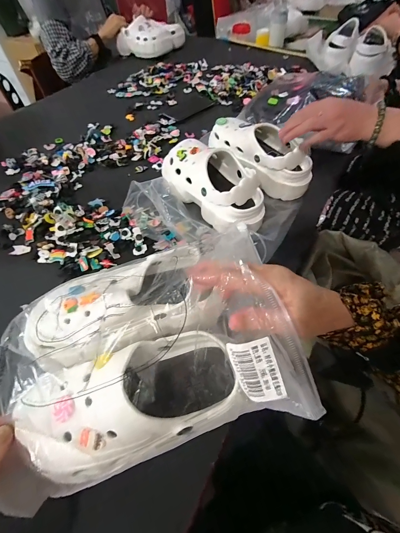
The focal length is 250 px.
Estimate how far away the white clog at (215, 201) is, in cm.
49.8
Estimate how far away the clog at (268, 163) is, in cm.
55.9
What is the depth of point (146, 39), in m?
1.011
